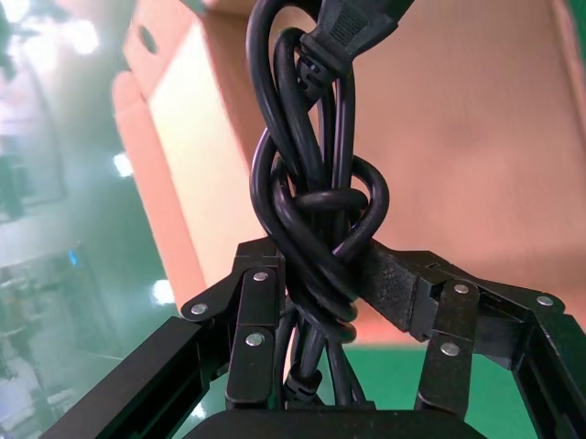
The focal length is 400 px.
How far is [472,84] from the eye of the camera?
223 millimetres

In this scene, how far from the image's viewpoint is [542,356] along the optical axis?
0.10m

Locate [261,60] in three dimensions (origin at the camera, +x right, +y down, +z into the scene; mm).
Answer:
(-10, -50, 127)

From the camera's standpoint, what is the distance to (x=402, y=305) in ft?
0.44

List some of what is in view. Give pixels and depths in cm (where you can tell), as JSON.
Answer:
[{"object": "box floor", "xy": [464, 136], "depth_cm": 23.2}, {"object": "cord", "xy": [314, 228]}, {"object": "plug", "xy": [355, 24]}]

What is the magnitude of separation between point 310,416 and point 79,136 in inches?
19.87

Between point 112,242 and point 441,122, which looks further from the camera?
point 112,242

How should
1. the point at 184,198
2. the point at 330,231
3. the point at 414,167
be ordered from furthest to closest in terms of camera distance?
1. the point at 184,198
2. the point at 414,167
3. the point at 330,231

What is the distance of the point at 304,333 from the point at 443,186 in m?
0.14

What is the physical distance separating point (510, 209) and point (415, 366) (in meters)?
0.13

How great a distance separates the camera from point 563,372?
91mm

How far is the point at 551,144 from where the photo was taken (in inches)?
8.20

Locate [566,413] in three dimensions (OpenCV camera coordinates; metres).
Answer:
(0.061, 0.043, 0.088)

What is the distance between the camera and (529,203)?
221 mm

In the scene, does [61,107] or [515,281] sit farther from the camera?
[61,107]

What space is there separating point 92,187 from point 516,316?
1.627 ft

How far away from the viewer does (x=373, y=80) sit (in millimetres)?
254

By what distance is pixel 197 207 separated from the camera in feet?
1.19
